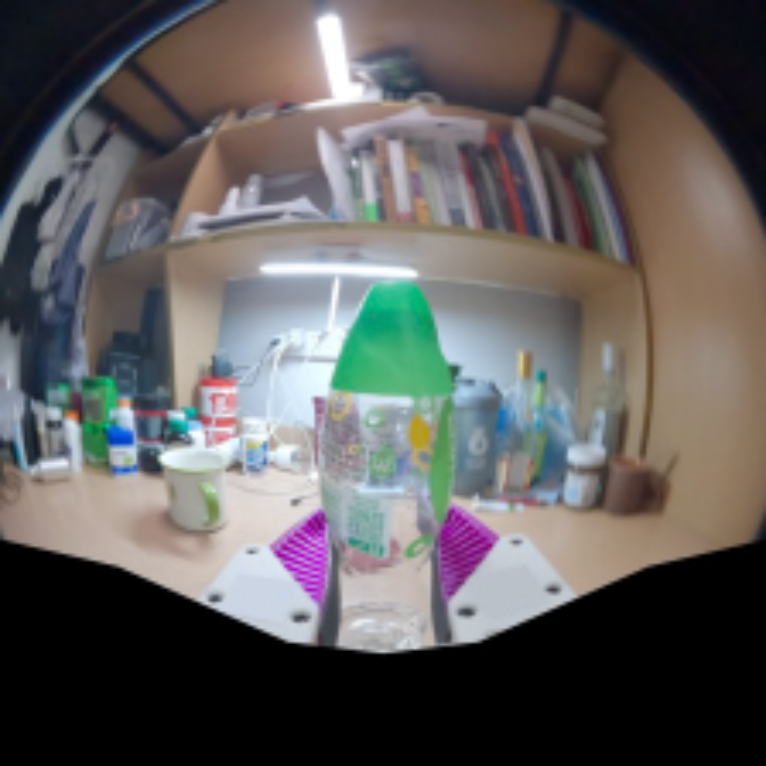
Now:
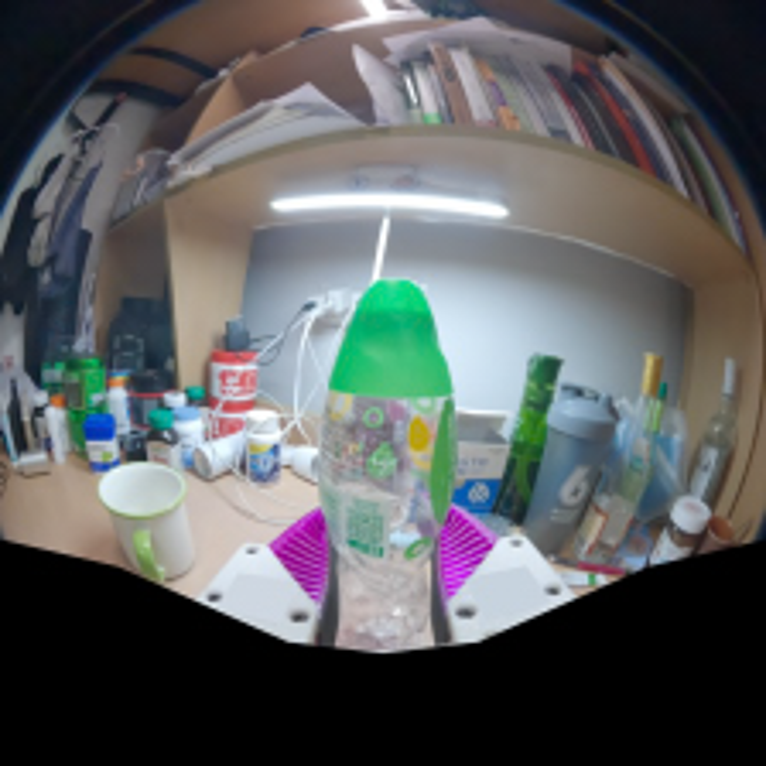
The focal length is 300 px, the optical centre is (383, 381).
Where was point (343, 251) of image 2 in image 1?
[299, 299]
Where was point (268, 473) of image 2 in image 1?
[260, 465]
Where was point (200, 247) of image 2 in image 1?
[191, 294]
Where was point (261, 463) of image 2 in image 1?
[255, 457]
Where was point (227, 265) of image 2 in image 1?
[209, 309]
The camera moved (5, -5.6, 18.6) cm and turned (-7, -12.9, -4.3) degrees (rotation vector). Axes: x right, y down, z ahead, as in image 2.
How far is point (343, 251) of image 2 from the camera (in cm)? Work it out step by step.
Match in image 1: (299, 299)
Lens distortion: too large to triangulate
Depth ~ 57.3 cm
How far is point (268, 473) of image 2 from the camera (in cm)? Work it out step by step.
Match in image 1: (260, 465)
Lens distortion: too large to triangulate
Depth ~ 40.7 cm
